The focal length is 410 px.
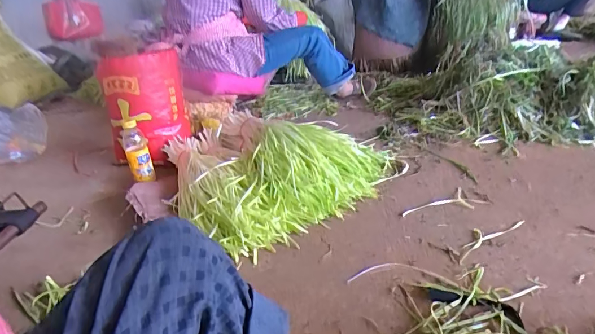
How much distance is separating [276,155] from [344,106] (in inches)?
30.34

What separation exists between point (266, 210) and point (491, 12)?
5.580 ft

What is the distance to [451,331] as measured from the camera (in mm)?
737

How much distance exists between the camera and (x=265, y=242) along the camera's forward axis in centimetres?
99.4

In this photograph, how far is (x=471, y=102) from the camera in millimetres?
1581

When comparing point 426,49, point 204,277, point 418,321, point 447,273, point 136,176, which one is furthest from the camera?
point 426,49

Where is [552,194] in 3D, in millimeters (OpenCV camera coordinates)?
(693, 76, 1112)

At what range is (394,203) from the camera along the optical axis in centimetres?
111.5

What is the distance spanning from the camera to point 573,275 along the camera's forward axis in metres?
0.843

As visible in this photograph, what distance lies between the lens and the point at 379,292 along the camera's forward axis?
0.832 m

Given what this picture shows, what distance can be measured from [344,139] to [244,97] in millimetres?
668

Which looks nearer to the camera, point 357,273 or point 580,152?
point 357,273

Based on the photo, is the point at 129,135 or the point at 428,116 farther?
the point at 428,116

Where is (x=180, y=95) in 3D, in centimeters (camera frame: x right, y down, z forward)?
(-39.8, -24.5, 139.4)

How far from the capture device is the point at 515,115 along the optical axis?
1.503 meters

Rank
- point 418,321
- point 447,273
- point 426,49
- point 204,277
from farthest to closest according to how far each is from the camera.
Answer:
point 426,49, point 447,273, point 418,321, point 204,277

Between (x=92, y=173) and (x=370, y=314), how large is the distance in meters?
1.152

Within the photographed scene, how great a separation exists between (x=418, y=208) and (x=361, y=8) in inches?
70.25

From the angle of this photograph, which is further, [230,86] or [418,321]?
[230,86]

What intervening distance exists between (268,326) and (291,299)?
404 mm

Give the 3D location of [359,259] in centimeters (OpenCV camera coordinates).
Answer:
(14.0, 21.1, 93.0)

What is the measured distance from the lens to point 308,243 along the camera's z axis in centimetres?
100.5

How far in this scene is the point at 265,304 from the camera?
1.539 ft
